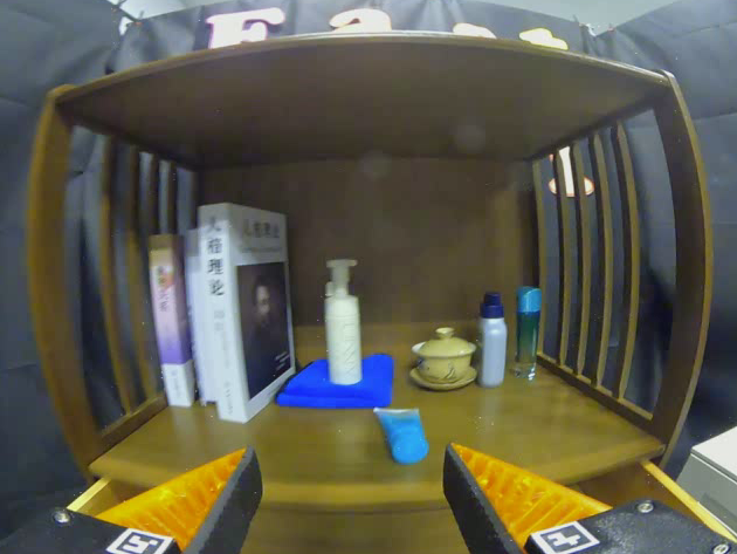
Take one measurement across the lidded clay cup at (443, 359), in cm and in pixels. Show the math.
Actual size ≈ 7.2 cm
Opposite edges: (414, 359), (472, 359)
Size in the image = 472 − 414 = 58 px
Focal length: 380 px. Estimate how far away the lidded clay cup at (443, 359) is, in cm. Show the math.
Depth = focal length × actual size / size in the image = 380 × 7.2 / 58 = 47.2 cm
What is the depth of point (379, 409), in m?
0.402
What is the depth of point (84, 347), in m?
0.811
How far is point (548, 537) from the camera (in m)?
0.063
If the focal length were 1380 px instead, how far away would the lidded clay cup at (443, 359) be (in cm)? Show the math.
Depth = focal length × actual size / size in the image = 1380 × 7.2 / 58 = 171.3 cm
